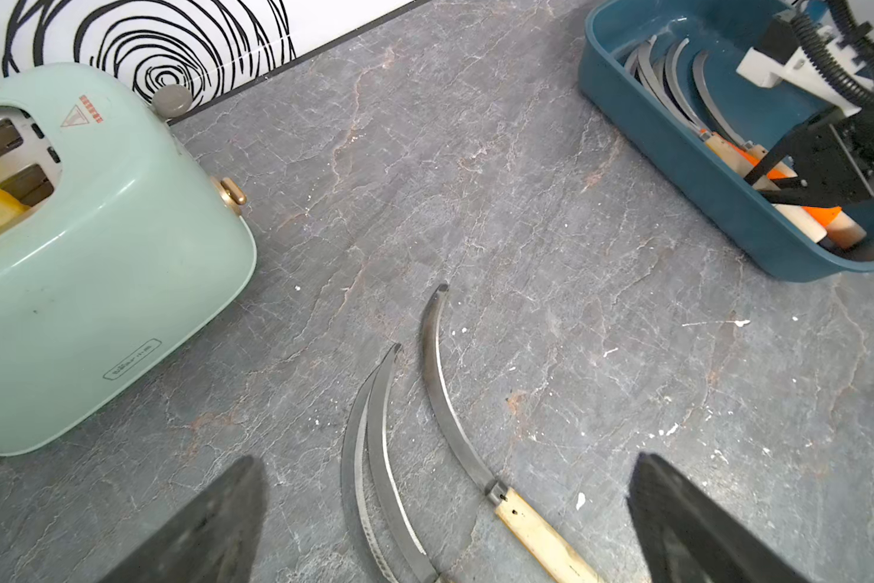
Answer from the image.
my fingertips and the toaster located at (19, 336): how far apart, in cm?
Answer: approx. 26.5cm
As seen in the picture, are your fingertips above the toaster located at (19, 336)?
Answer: no
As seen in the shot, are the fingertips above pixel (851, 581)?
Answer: yes
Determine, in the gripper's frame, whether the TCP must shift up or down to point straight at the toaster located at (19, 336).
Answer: down
